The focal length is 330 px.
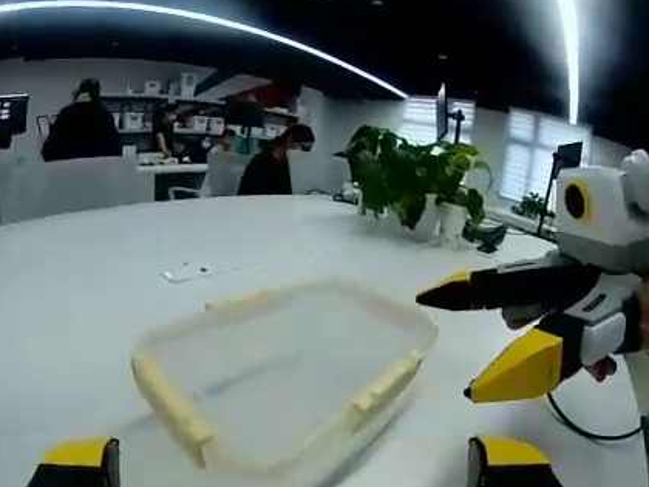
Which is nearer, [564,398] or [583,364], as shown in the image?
[583,364]

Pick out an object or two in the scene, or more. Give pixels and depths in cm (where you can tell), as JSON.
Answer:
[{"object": "clear plastic food container", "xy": [282, 371]}, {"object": "white desk", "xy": [8, 333]}, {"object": "latch", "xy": [382, 391], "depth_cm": 13.6}]

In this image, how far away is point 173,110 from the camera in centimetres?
463.4

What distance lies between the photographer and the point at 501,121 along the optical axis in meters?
4.738

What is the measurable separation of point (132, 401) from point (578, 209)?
0.333m

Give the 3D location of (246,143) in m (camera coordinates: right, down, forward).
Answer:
(-1.075, -1.439, 4.391)

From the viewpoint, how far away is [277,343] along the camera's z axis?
11.22 inches

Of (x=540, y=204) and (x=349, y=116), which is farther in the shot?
(x=349, y=116)

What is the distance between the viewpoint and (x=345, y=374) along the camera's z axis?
0.253 m

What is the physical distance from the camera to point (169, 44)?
4129mm

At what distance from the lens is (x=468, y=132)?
5088 millimetres

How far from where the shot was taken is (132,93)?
429.2 cm

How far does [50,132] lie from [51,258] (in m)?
2.052

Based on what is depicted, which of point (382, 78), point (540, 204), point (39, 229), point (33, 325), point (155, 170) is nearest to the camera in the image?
point (33, 325)

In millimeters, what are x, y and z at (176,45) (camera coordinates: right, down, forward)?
(-2302, -3330, 4239)

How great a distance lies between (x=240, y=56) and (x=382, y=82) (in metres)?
2.493

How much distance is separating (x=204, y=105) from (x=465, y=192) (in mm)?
5227

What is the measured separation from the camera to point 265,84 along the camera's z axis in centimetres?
562.5
